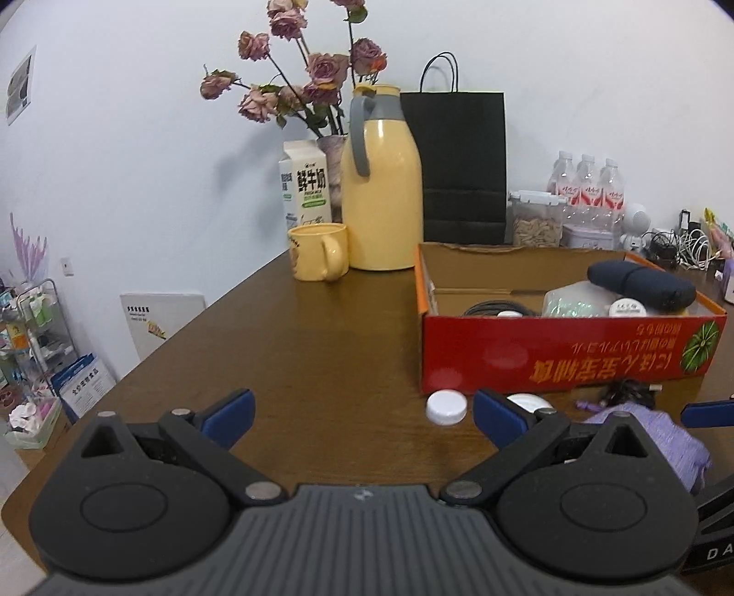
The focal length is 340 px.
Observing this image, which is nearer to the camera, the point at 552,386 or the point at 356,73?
the point at 552,386

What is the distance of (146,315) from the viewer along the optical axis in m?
1.050

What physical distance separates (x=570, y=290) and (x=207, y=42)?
1.034m

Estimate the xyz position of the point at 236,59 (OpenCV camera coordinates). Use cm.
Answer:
(-33.6, -64.9, 68.1)

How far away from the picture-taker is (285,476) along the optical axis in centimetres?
19.7

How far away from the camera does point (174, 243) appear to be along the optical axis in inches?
36.43

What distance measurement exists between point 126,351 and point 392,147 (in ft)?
4.278

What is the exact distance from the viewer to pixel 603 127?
23.18 inches

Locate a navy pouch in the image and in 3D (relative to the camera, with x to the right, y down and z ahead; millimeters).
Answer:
(642, 284), at (284, -22, 264)

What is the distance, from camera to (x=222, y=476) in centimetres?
6.2

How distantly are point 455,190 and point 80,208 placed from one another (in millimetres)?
1327

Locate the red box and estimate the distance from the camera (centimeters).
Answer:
(564, 348), 22.7 centimeters

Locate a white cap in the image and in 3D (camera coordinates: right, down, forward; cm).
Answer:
[446,407], at (6.0, 7.3, 23.7)

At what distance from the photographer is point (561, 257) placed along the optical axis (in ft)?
1.373

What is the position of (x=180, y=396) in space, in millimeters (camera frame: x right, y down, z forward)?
(-168, 82, 274)

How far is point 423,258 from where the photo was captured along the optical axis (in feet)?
1.457

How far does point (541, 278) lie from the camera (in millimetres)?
434

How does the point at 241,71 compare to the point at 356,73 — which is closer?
the point at 356,73

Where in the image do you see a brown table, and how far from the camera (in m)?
(320, 330), 0.383 m

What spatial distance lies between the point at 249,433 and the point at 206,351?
150mm
